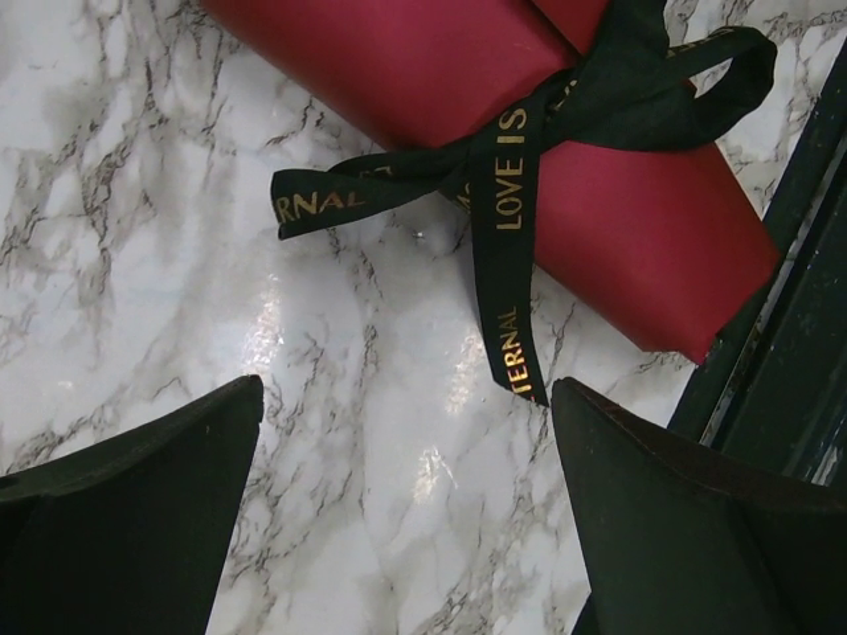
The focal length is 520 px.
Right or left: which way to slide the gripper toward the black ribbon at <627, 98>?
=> right
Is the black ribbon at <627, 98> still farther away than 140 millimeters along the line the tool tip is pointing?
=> no
